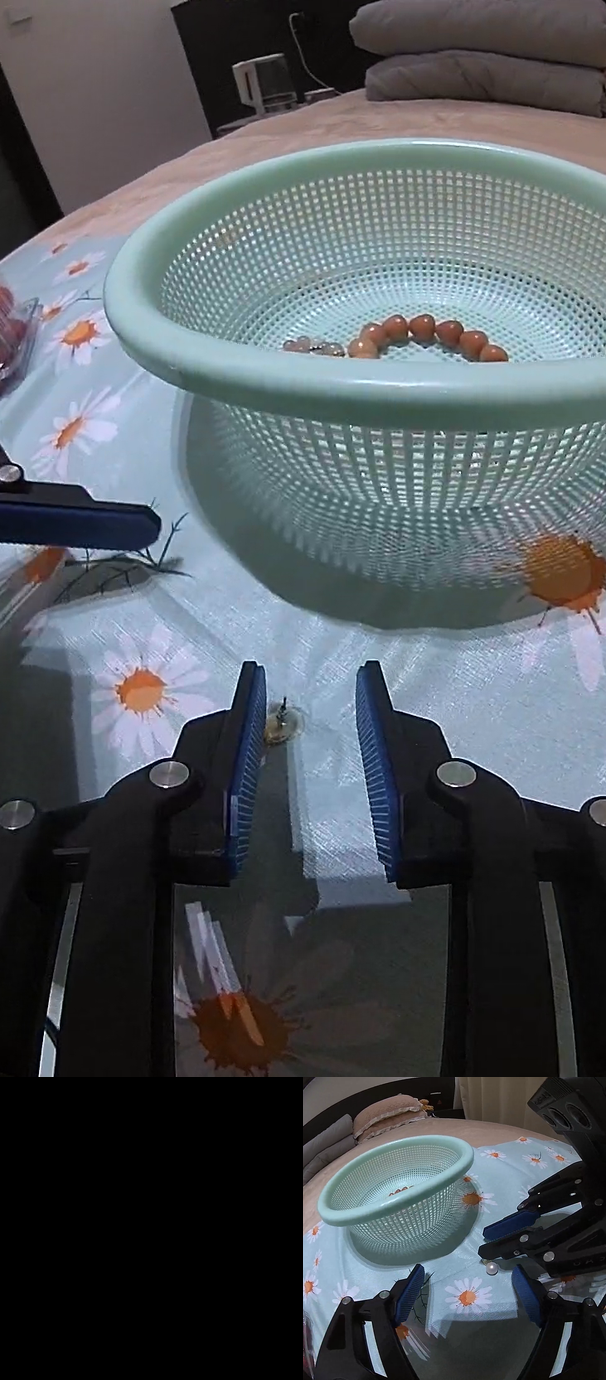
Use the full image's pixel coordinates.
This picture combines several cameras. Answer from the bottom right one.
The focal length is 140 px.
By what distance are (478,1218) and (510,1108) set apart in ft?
4.461

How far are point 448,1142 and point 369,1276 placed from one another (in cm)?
20.7

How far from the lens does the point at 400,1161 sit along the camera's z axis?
0.235 meters

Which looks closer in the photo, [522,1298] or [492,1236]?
[522,1298]

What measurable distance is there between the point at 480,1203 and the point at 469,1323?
5.78 inches

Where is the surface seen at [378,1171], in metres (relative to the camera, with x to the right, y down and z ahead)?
(-0.143, -0.104, 0.225)

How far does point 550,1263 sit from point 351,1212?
0.131m

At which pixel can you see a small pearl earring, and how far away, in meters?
(491, 1268), 0.129 meters

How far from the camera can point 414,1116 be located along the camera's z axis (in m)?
0.961

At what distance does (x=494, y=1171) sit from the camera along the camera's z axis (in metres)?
0.240

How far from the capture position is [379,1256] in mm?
148

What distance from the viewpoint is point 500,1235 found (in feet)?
0.456

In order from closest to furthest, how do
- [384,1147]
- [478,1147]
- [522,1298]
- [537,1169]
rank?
[522,1298]
[384,1147]
[537,1169]
[478,1147]

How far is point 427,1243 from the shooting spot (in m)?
0.158

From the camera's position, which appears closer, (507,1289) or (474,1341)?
(474,1341)

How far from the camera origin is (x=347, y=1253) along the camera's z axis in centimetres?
15.0

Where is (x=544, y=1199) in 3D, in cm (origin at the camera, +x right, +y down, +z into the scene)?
(8.1, -2.7, 11.1)

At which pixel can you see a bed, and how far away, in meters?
(444, 1128), 0.539 meters

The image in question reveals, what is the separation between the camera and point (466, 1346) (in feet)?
0.281
